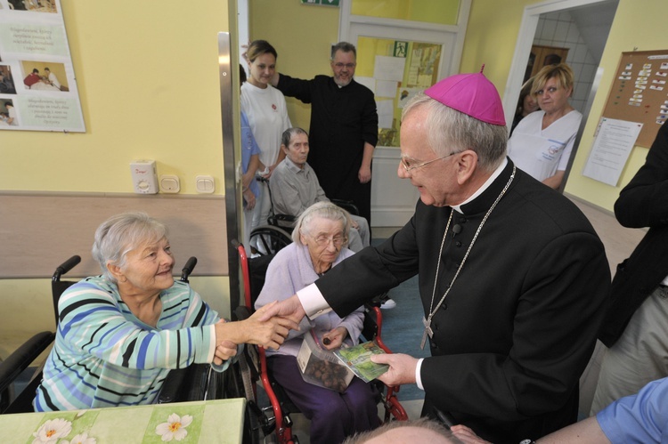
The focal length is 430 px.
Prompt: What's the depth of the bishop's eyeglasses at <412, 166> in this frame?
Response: Roughly 85.9 centimetres.

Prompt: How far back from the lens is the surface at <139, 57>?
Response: Roughly 124.6 centimetres.

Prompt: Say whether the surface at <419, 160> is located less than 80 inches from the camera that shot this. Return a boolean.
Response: True

